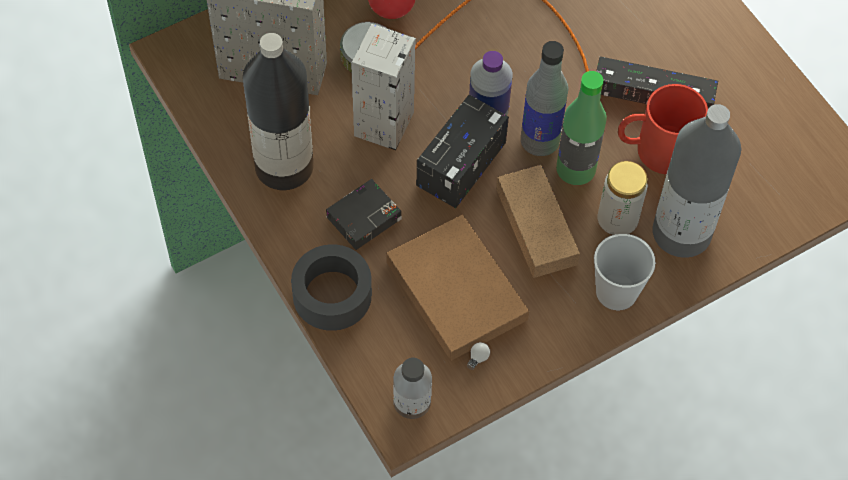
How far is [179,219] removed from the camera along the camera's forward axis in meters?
3.110

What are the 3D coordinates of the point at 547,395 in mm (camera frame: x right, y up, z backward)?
(234, -295, -3151)

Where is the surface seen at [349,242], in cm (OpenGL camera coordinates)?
(-10.8, -0.4, -242.0)

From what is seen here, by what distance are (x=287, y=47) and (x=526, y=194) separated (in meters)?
0.414

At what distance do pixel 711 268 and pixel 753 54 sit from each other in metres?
0.393

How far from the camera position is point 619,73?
253.3 cm

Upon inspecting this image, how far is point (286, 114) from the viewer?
7.525 ft

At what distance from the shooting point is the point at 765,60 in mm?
2595

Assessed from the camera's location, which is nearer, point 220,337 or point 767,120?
point 767,120

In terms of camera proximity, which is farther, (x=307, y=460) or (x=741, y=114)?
(x=307, y=460)

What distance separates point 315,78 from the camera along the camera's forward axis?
2509 millimetres

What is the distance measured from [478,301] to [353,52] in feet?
1.517

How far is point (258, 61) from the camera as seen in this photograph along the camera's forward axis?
2241mm

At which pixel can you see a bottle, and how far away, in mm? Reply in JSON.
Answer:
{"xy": [545, 103], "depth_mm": 2381}

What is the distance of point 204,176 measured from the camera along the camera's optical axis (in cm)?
303.7

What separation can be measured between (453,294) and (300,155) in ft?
0.987

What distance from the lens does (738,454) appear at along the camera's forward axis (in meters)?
3.099
